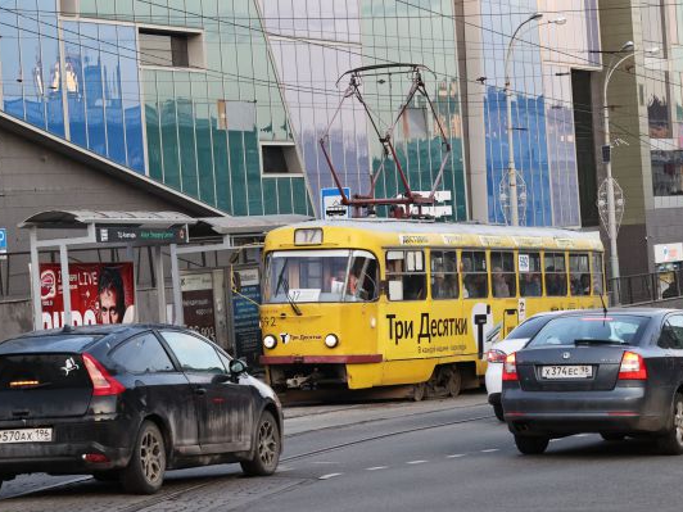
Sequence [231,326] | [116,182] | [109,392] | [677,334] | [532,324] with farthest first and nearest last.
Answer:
[116,182] > [231,326] > [532,324] > [677,334] > [109,392]

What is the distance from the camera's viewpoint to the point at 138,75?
5179 centimetres

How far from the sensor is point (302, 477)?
49.8 feet

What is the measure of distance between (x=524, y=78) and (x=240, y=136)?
21515mm

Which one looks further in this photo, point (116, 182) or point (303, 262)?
point (116, 182)

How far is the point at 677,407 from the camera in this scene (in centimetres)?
1580

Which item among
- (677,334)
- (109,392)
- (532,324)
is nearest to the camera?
(109,392)

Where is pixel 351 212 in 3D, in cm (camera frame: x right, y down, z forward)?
(34, -154, 5851)

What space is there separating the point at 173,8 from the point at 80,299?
2526cm

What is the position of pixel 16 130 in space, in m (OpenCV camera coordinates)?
(-9.49, -3.67, 48.35)

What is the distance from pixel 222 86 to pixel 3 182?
9648 millimetres

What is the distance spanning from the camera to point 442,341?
95.6 feet

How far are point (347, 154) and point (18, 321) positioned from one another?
3003 cm

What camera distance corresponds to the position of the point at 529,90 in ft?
245

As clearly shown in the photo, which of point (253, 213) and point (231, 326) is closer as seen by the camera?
point (231, 326)

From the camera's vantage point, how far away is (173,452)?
45.1ft

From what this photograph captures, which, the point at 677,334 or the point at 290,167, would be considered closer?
the point at 677,334

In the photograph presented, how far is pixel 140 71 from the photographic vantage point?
51.9 m

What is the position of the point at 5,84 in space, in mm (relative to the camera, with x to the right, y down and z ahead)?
(-9502, -4869, 46914)

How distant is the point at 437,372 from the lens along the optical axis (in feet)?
97.7

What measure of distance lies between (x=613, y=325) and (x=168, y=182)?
3823cm

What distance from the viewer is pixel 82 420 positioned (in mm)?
12958

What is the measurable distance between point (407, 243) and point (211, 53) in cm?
2742
